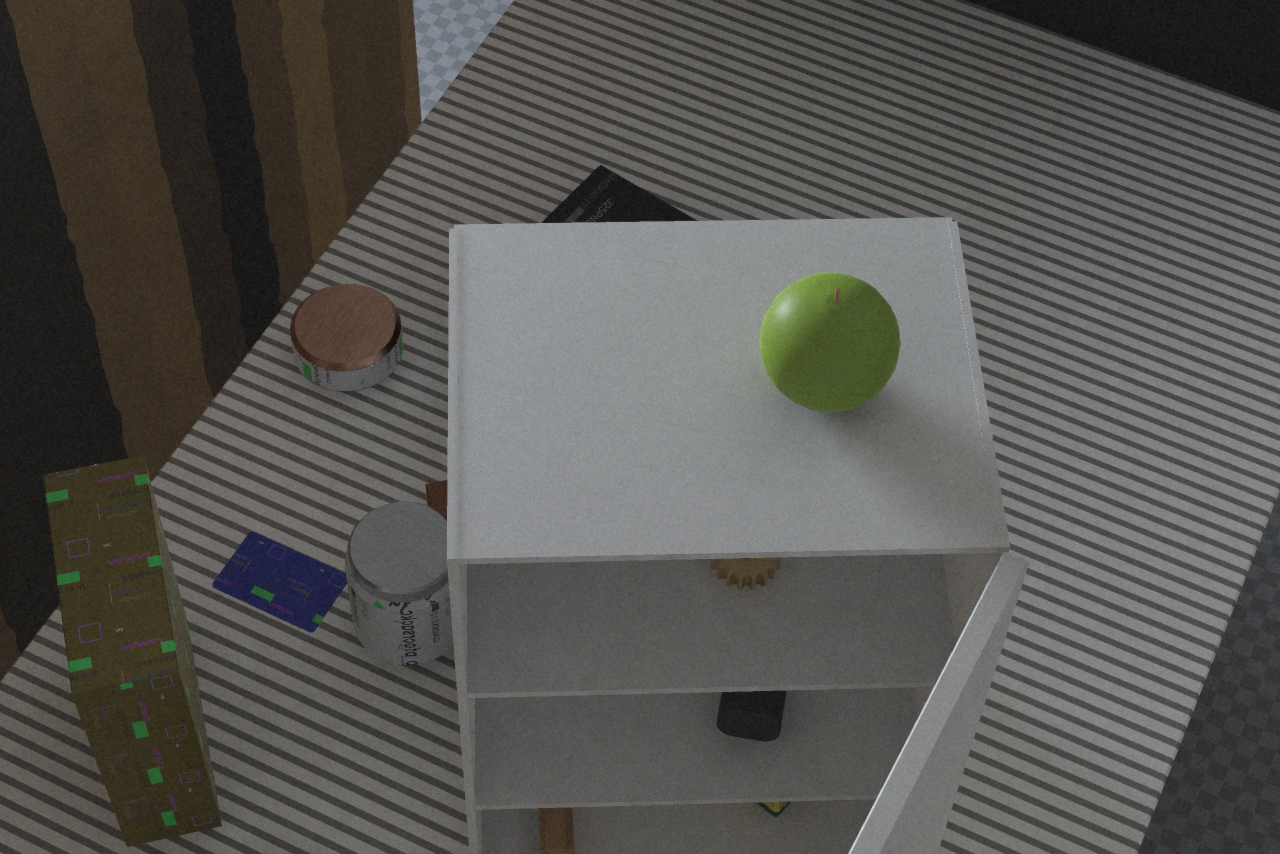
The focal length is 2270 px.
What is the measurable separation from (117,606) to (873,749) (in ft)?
1.557

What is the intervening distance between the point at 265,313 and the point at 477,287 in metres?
1.135

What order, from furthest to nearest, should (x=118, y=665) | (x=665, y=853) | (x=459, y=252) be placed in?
(x=665, y=853) > (x=118, y=665) > (x=459, y=252)

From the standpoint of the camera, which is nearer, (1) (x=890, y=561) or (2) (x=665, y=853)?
(1) (x=890, y=561)

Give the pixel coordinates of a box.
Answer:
(130, 650)

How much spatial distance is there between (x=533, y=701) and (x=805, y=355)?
14.49 inches

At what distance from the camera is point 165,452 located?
2259 mm

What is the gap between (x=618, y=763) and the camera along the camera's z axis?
1.405 m

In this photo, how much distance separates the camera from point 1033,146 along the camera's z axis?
191.6 cm

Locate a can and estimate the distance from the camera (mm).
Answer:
(346, 337), 1733 mm

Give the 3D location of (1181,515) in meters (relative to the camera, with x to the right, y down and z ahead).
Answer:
(0.406, 0.066, 1.701)

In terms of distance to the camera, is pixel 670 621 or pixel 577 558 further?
pixel 670 621

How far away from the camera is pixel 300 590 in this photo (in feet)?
5.383

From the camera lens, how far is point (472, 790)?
1367 millimetres

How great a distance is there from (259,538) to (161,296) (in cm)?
52.6

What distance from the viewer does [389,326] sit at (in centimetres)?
174.0

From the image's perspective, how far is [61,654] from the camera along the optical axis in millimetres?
1606

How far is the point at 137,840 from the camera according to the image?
4.977 feet

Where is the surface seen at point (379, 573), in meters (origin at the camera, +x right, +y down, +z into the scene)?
(-0.177, 0.099, 1.537)
